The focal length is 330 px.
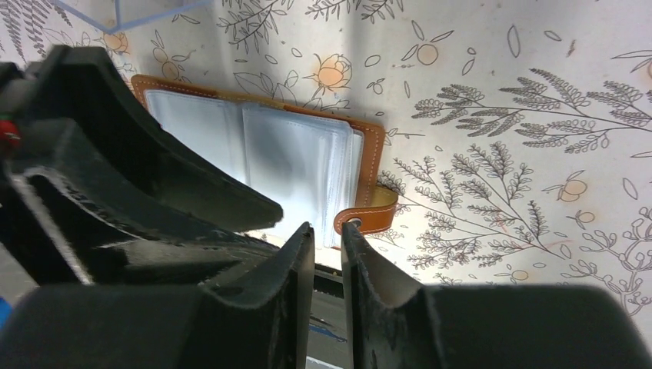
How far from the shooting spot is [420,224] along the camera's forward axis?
0.209 meters

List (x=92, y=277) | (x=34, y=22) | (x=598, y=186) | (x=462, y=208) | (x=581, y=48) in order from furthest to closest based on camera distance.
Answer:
(x=34, y=22)
(x=462, y=208)
(x=598, y=186)
(x=581, y=48)
(x=92, y=277)

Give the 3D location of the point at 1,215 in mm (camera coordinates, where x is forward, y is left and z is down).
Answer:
(102, 101, 8)

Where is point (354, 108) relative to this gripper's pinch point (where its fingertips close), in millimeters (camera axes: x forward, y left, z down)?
(28, -14, -61)

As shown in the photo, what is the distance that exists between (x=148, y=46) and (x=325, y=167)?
0.421 ft

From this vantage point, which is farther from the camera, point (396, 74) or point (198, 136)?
point (198, 136)

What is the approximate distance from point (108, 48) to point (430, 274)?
25.9 centimetres

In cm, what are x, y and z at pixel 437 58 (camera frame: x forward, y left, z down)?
(15.0, -4.9, -5.9)

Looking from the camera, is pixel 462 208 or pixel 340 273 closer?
pixel 462 208

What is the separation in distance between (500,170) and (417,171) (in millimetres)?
42

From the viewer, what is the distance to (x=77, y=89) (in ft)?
0.397

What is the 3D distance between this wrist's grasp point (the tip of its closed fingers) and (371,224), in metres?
0.052

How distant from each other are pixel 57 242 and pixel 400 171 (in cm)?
15.5

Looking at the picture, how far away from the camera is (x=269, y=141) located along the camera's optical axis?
20.0cm

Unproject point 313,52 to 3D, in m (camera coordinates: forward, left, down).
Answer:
(0.167, 0.008, -0.068)

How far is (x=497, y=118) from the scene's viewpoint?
15.7 centimetres

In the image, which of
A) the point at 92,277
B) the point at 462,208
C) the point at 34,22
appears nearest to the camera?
the point at 92,277

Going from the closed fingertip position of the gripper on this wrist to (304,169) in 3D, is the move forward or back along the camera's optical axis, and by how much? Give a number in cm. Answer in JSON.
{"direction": "forward", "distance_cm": 5.5}

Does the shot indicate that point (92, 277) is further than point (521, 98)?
No

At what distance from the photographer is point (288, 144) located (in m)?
0.197

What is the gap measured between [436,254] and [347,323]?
0.101 metres

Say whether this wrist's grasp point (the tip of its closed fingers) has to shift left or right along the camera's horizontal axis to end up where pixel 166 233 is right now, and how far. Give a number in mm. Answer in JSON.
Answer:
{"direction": "left", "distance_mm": 56}

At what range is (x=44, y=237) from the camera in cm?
10.8

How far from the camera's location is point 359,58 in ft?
0.529

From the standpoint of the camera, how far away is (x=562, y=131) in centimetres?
15.1

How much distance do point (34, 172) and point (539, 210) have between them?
20.9 centimetres

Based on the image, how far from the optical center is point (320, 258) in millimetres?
259
